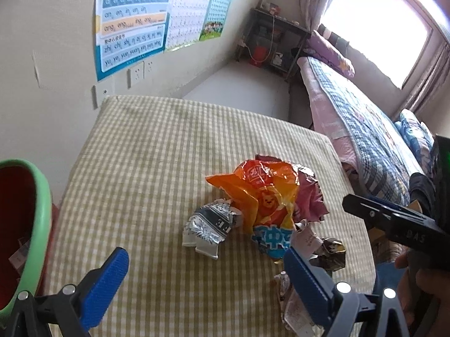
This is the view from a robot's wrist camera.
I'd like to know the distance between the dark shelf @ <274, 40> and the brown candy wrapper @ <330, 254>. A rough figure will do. 2.42 metres
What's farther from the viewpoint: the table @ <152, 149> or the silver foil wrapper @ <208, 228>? the table
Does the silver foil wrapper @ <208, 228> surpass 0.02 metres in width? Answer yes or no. yes
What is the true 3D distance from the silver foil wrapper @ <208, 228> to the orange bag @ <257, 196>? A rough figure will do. 0.06 metres
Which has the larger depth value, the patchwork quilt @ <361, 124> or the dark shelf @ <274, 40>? the dark shelf
